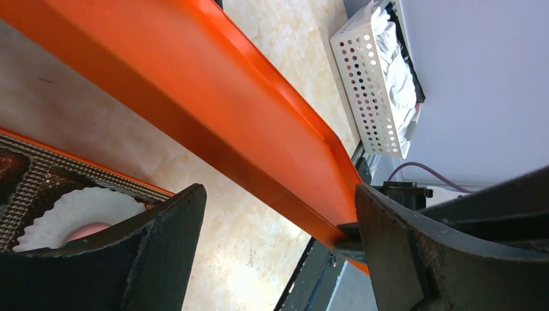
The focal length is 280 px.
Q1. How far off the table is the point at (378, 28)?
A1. ~8.0 centimetres.

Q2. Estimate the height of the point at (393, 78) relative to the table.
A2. ~8.6 centimetres.

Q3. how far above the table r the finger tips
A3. ~15.1 centimetres.

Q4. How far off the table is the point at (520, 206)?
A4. ~25.0 centimetres.

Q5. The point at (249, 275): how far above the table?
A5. ~0.0 centimetres.

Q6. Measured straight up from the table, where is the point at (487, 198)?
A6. ~24.0 centimetres.

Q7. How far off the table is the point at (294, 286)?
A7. ~0.0 centimetres.

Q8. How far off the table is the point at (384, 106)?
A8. ~7.1 centimetres.

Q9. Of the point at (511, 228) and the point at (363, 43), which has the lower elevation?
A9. The point at (363, 43).

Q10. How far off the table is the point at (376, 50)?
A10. ~8.0 centimetres.

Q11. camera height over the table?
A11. ~24.5 centimetres.

